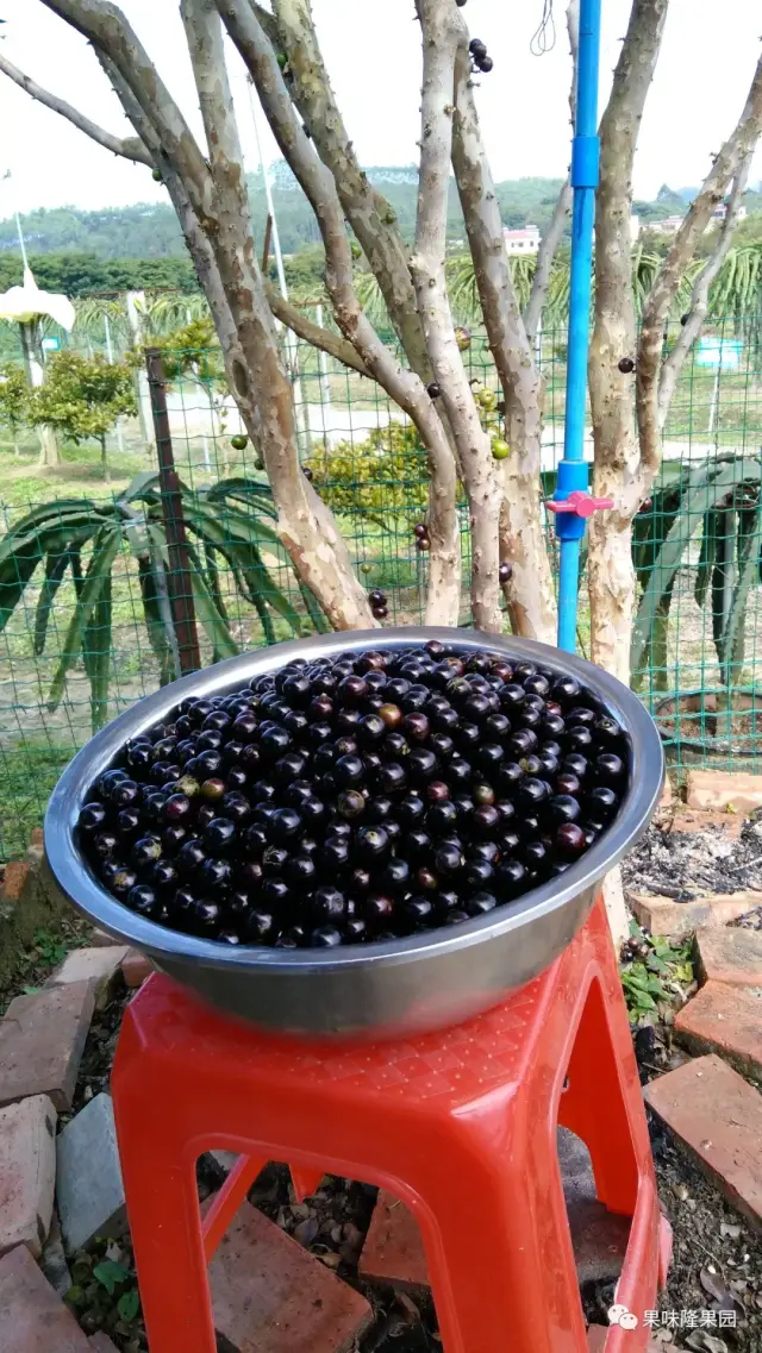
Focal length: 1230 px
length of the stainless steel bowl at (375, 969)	0.334 m
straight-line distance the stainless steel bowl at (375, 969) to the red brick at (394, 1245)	0.523 m
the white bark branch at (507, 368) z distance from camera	1.237 m
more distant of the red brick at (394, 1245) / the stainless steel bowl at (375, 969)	The red brick
